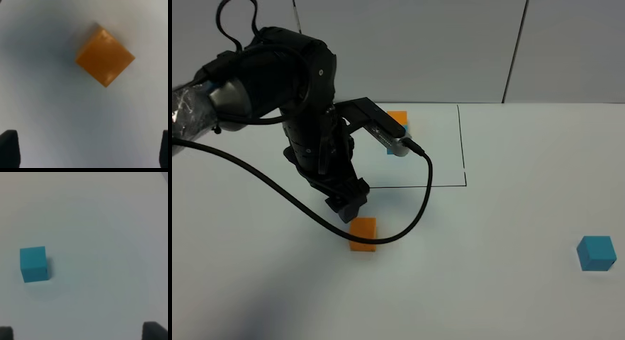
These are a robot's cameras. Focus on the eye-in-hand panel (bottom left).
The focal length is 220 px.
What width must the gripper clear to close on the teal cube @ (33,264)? About 4.1 centimetres across.
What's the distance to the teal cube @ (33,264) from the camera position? The depth is 33.6 centimetres.
